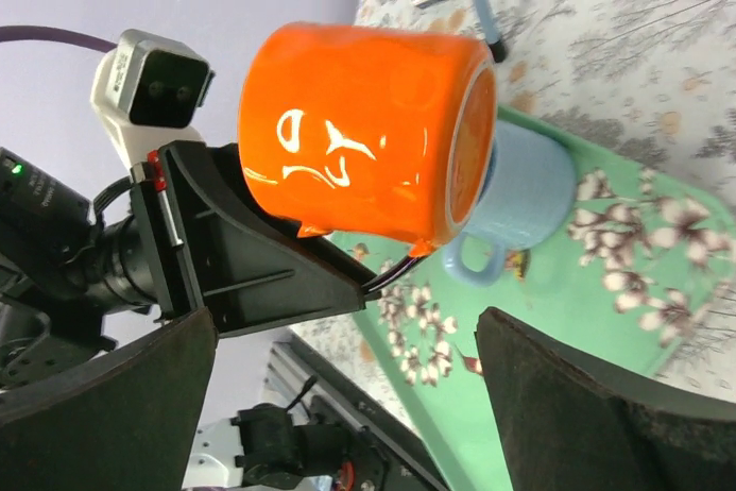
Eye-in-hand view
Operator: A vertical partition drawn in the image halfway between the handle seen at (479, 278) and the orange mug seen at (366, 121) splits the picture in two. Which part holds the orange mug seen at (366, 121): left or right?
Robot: left
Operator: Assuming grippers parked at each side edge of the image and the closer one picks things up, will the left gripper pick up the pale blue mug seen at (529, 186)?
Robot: no
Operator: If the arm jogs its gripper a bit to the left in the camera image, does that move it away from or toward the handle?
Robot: away from
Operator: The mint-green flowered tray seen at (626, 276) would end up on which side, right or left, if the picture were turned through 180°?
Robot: left
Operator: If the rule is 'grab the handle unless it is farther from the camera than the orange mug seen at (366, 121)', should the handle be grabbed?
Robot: no
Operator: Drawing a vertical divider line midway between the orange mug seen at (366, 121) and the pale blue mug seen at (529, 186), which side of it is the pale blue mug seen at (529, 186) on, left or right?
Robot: right
